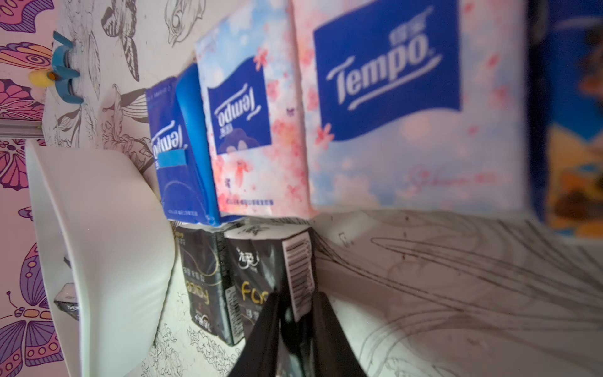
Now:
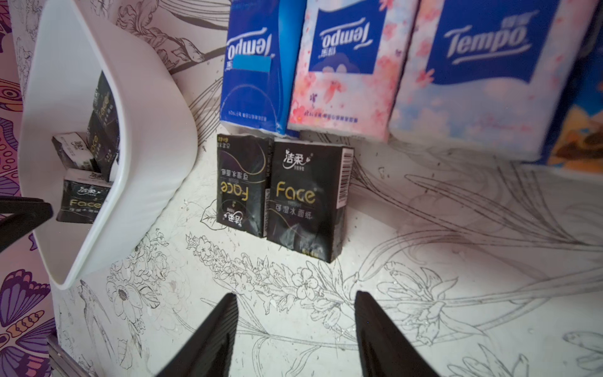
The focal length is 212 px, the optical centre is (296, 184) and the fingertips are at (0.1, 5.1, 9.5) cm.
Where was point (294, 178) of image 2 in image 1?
[253, 279]
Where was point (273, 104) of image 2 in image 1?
[198, 196]
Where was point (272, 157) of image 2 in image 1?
[227, 252]
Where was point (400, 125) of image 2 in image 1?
[318, 200]
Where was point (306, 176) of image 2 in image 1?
[262, 277]
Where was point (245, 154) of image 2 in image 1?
[199, 252]
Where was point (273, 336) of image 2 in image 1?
out of view
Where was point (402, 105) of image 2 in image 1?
[313, 173]
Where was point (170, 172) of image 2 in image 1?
[149, 273]
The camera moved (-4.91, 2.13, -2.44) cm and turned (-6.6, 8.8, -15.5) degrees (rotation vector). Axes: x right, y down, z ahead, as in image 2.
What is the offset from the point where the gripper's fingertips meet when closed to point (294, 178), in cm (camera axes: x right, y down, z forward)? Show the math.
Same point in image 1: (253, 279)
Lens distortion: small
With the camera's turn undone = (253, 279) rotated by (6.6, -8.8, 15.5) degrees = (199, 236)
Shift in x = 199 - 294 = -95 px
Pixels from centre = 199 - 296 = -97 px
Depth = (focal length * move right - pixels from centre * move ahead) / shift = (212 * (-4.91) - (-97) * (-2.44)) / (-95) = (-1040.92 - 236.68) / (-95) = -1277.6 / (-95) = 13.4 cm
Right of the camera = (x - centre x) * depth / focal length = (294 - 296) * 13.4 / 212 = -0.1 cm
Down from the camera = (y - centre y) * depth / focal length = (178 - 184) * 13.4 / 212 = -0.4 cm
Offset = (right, down, depth) - fingertips = (-0.1, -0.4, 13.4) - (0.1, 5.1, 9.5) = (-0.2, -5.5, 3.9) cm
Between the fingers? no
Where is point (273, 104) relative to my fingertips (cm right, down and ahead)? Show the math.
Same point in image 1: (198, 196)
Lens distortion: small
With the camera's turn undone = (198, 196) rotated by (6.6, -8.8, 15.5) degrees = (158, 138)
Shift in x = 158 - 273 = -115 px
Pixels from centre = 158 - 296 = -138 px
Depth = (focal length * move right - pixels from centre * move ahead) / shift = (212 * (-4.91) - (-138) * (-2.44)) / (-115) = (-1040.92 - 336.72) / (-115) = -1377.64 / (-115) = 12.0 cm
Right of the camera ≈ -1.3 cm
Down from the camera ≈ -4.2 cm
Offset = (right, down, depth) - fingertips = (-1.3, -4.2, 12.0) - (0.1, 5.1, 9.5) = (-1.4, -9.3, 2.5) cm
Between the fingers? no
